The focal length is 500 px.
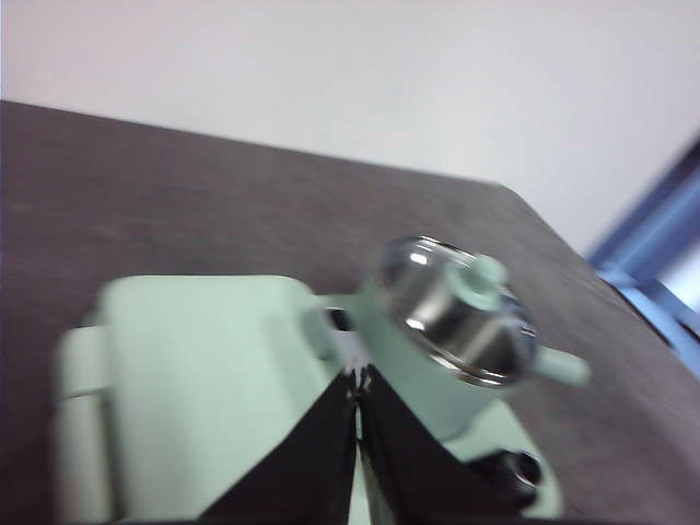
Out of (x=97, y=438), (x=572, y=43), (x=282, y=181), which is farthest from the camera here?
(x=572, y=43)

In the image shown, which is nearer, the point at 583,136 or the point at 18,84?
the point at 18,84

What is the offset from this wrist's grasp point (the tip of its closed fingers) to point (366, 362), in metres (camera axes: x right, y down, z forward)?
(0.005, 0.040, 0.223)

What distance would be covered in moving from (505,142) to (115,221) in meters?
0.794

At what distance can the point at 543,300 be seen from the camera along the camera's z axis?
808 mm

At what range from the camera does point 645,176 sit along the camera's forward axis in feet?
4.556

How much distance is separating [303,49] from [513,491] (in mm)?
605

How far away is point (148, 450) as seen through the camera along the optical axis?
0.276 meters

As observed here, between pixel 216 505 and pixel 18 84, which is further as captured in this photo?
pixel 18 84

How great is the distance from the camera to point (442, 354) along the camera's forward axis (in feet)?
1.159

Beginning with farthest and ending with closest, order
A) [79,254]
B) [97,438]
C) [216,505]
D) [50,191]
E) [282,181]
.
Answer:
[282,181]
[50,191]
[79,254]
[97,438]
[216,505]

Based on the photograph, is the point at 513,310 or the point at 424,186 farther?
the point at 424,186

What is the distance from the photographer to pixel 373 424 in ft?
0.304

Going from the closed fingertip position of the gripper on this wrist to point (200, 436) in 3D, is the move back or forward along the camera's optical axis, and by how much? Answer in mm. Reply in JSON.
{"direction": "forward", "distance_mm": 171}

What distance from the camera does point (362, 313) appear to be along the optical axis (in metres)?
0.402

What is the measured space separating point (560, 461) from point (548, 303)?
0.315 m

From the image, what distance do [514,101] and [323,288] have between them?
616 mm

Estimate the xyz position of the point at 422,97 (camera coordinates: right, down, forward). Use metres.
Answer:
(0.111, -0.286, 0.861)

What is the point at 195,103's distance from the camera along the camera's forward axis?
69.1cm

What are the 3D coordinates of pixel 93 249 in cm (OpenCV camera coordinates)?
(-25.3, -1.3, 47.7)

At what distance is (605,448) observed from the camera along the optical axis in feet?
1.961

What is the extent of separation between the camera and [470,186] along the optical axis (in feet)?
3.451

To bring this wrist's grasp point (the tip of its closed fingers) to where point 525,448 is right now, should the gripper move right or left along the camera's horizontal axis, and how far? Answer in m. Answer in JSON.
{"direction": "right", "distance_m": 0.151}

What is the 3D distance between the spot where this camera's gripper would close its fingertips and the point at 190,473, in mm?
200

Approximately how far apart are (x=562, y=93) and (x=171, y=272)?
858 mm

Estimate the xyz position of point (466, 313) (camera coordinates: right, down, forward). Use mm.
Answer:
(86, 40, 394)

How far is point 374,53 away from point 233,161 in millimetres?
271
